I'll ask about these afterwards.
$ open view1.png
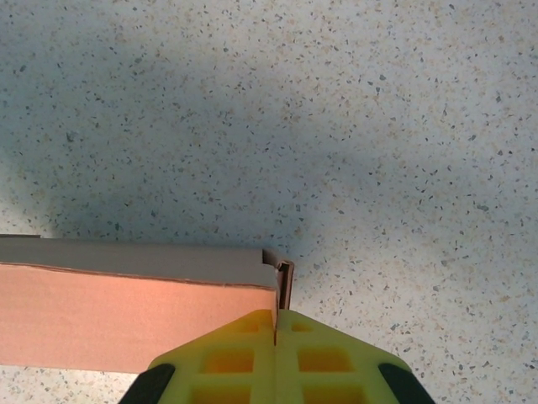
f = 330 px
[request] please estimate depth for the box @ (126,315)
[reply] 0.107 m
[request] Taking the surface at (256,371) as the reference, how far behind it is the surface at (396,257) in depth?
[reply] 0.153 m
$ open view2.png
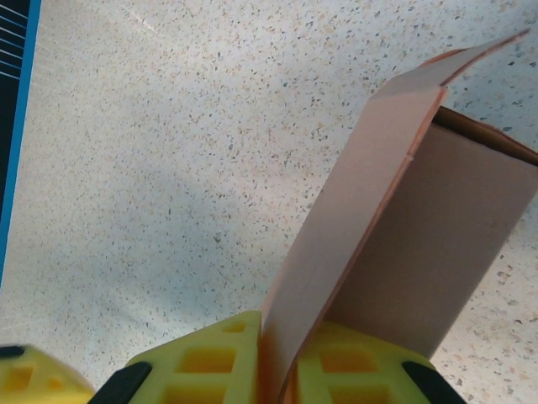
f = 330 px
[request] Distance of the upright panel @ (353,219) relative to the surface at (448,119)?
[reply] 0.040 m
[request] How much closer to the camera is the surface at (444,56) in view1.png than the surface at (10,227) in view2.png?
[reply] 0.299 m
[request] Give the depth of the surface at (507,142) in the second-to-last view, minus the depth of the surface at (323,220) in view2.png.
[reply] 0.135 m
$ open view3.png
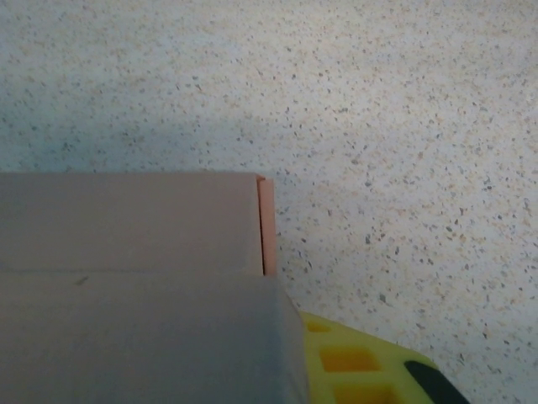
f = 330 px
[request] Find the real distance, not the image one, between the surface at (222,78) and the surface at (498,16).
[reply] 0.257 m
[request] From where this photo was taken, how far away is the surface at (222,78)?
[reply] 0.240 m
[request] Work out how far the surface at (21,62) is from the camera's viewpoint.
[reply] 0.241 m
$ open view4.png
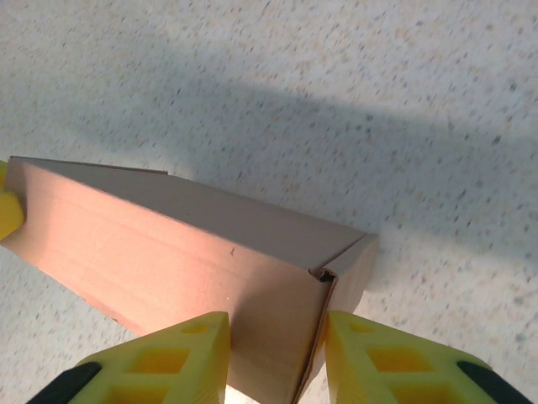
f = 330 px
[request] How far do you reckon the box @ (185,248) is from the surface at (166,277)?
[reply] 0.013 m
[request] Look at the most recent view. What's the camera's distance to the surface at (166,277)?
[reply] 0.107 m
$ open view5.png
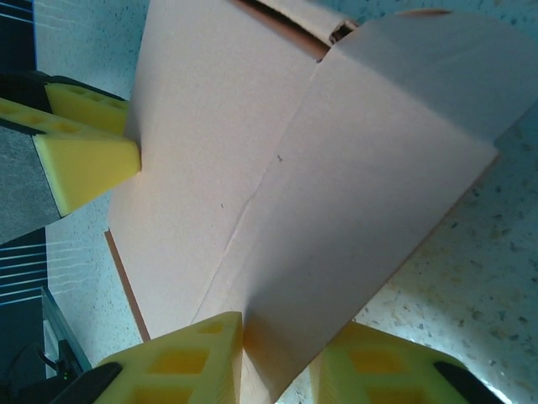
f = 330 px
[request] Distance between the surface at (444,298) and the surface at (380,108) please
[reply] 0.066 m
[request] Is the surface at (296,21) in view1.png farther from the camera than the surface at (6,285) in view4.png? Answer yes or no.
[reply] No
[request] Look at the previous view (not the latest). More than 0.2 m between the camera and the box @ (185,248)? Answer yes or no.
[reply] No
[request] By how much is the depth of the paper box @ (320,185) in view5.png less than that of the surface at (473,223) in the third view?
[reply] 0.118 m
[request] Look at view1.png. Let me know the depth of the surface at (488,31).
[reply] 0.222 m
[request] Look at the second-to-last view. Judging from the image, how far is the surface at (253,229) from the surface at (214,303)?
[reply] 0.031 m
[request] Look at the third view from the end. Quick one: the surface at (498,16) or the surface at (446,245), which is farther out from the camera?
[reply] The surface at (498,16)
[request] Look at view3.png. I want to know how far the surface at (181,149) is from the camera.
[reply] 0.205 m
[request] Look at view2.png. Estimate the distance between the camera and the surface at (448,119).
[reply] 0.081 m
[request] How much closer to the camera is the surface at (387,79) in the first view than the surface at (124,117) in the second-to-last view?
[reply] 0.091 m
